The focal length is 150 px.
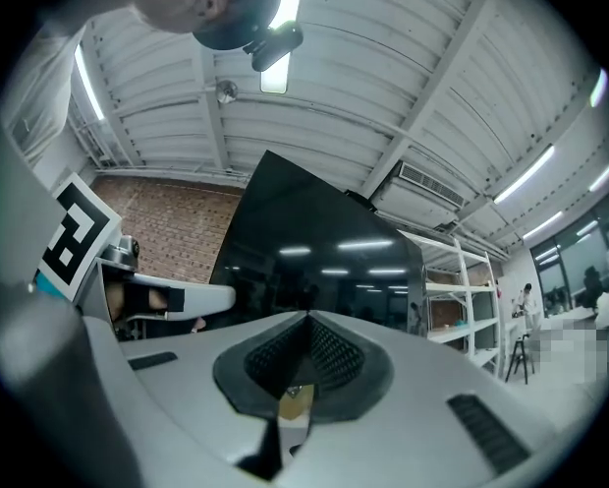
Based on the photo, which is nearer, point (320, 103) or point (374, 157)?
point (320, 103)

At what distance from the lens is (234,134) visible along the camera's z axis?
4.878ft

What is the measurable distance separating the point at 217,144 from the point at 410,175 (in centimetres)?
229.0

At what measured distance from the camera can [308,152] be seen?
5.411 feet

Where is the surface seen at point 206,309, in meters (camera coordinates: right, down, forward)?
(-0.086, 0.058, 0.111)

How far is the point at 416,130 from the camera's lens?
960 millimetres

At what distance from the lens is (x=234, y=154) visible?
69.47 inches

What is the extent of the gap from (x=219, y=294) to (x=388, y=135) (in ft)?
6.41

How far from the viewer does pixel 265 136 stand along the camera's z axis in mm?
1505

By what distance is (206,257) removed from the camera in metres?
1.43

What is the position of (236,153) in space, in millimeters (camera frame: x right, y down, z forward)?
(-945, -1234, 1747)

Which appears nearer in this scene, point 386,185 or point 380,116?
point 380,116

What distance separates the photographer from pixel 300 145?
1.58m

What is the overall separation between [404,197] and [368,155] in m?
0.68

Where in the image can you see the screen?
[304, 249]

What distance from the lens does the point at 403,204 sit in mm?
1707

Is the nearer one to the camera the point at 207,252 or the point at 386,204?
the point at 207,252

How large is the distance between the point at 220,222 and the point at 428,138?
2609mm
